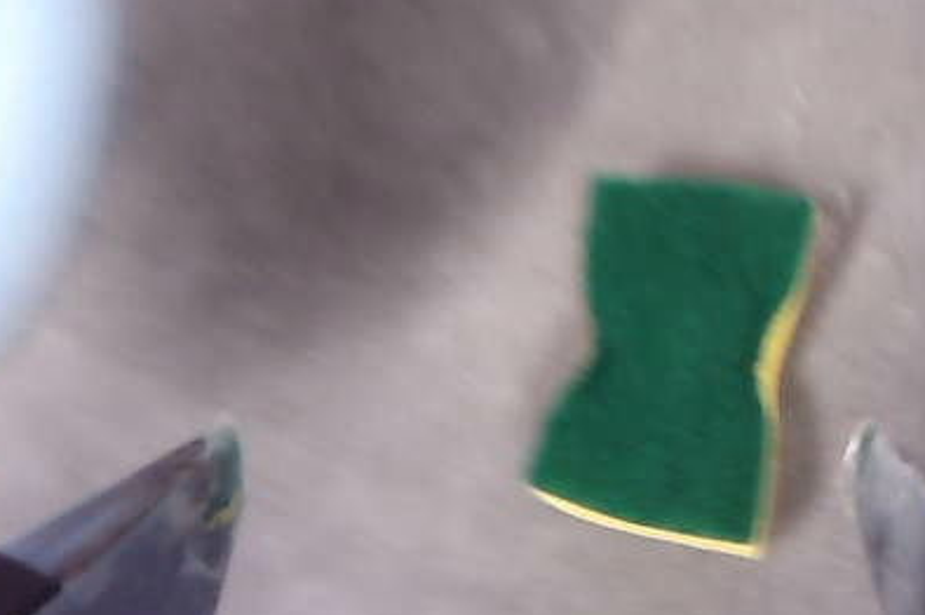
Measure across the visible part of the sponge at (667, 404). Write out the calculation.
Real size ≈ 10.2 cm
Endpoints: (642, 533), (712, 180)
Size in the image = √((712 - 642)² + (533 - 180)²) = 360 px
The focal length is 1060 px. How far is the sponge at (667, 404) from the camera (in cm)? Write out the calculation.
Depth = focal length × real size / size in the image = 1060 × 10.2 / 360 = 30.0 cm
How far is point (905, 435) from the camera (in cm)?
30.3
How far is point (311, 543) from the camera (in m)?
0.348
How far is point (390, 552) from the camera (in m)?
0.339
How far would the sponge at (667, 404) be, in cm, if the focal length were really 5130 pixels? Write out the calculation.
Depth = focal length × real size / size in the image = 5130 × 10.2 / 360 = 145.3 cm
